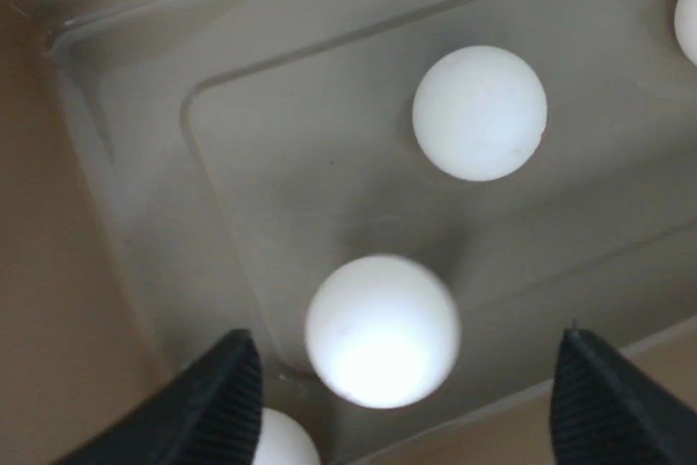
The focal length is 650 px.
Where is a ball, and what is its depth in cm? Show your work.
Position in the image: (479, 98)
Edges: (479, 46), (479, 181)
Size in pixels = 181 - 46 = 135 px
Real size ~ 3.9 cm
Depth = focal length * real size / size in pixels = 650 * 3.9 / 135 = 18.8 cm
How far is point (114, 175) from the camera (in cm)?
20.2
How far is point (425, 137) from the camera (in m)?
0.192
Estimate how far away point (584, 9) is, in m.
0.225
